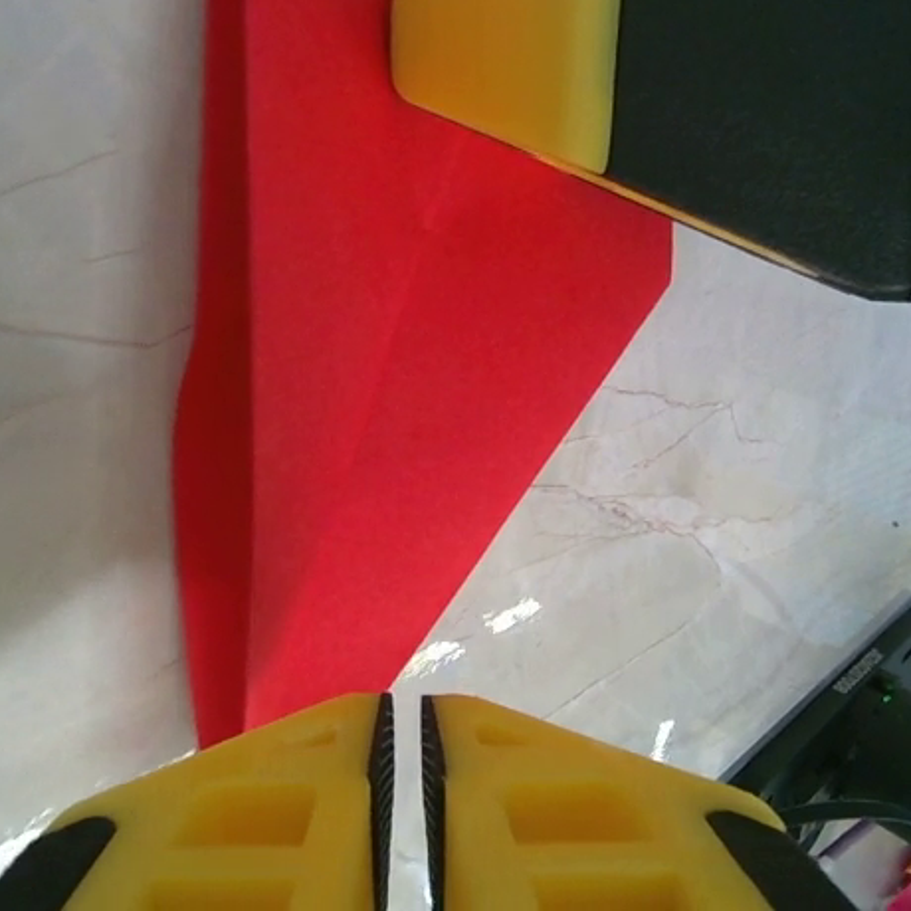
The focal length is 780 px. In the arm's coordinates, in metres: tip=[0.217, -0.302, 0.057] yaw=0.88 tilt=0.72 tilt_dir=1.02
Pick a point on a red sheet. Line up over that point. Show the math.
Red sheet: at (422, 298)
Going straight down, the gripper lands at: (243, 603)
Gap right in the image ~ 0.037 m
Gap up in the image ~ 0.042 m
Image right, in the arm's axes = (cos(yaw), sin(yaw)) = (cos(0.88), sin(0.88)) = (0.637, 0.771)
Image up, in the arm's axes = (-sin(yaw), cos(yaw)) = (-0.771, 0.637)
Move = gap right * image right + gap up * image up = 0.037 * (0.637, 0.771) + 0.042 * (-0.771, 0.637) = (-0.009, 0.055) m
Target = tip + move = (0.217, -0.302) + (-0.009, 0.055) = (0.208, -0.247) m
Distance to move = sqrt((-0.009)**2 + 0.055**2) = 0.056 m
Lined up already (within 0.02 m)? 0.056 >= 0.02, so no
